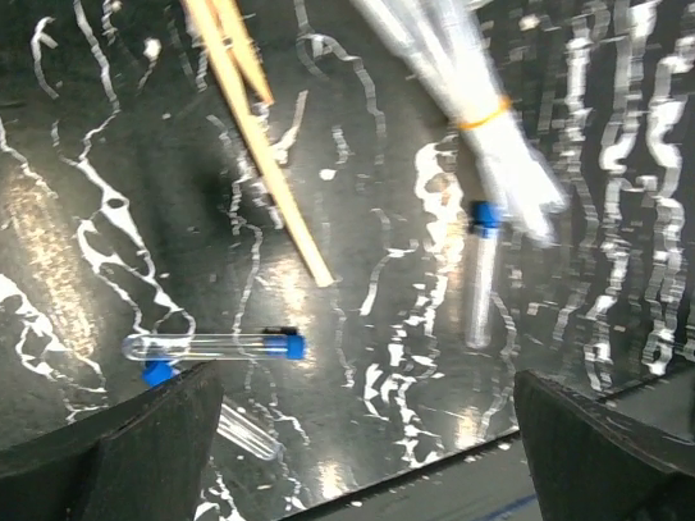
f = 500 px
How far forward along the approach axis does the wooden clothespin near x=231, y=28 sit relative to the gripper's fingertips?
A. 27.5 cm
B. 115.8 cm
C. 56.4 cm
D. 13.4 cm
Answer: D.
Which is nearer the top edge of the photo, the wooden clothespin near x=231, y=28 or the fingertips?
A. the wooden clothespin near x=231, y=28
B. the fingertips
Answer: A.
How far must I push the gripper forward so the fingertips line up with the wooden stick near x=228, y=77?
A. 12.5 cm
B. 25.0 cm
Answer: A.
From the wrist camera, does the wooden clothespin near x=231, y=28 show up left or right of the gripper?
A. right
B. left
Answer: B.
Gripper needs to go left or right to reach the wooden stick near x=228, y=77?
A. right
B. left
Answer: B.
